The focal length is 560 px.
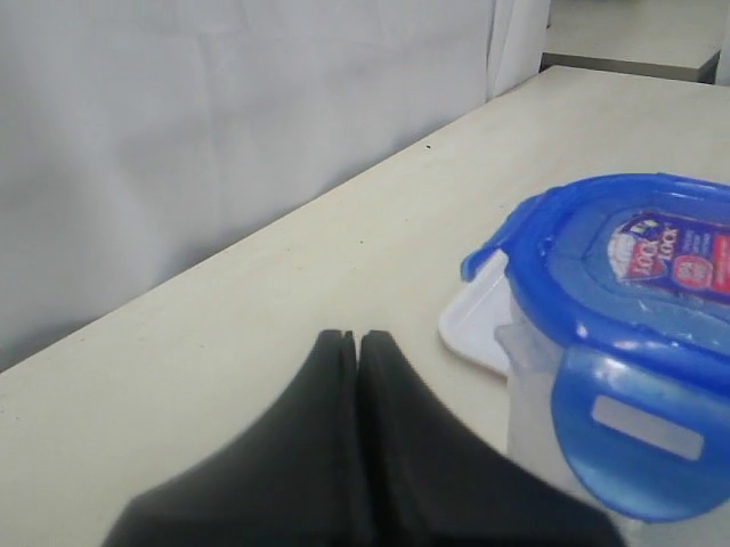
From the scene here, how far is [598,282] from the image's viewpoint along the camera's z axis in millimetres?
128

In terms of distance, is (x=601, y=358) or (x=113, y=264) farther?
(x=113, y=264)

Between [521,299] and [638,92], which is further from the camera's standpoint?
[638,92]

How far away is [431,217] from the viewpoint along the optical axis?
20.02 inches

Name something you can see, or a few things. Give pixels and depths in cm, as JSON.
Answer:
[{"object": "lid", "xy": [639, 274], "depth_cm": 12.9}]

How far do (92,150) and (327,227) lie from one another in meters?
0.20

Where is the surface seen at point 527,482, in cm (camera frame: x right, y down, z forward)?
(1.9, 2.7, 6.5)

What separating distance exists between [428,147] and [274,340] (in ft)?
1.17

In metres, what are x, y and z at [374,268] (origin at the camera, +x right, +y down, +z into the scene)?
(0.009, 0.016, 0.441)

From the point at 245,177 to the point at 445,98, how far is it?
0.32m

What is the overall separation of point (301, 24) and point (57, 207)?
251 millimetres

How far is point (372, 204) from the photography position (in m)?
0.53

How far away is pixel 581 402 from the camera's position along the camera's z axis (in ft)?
0.36

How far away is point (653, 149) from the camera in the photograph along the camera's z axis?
61.2cm

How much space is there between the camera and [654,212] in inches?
5.92

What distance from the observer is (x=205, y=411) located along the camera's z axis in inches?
12.79

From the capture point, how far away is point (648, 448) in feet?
0.34

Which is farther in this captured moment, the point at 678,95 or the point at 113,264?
the point at 678,95
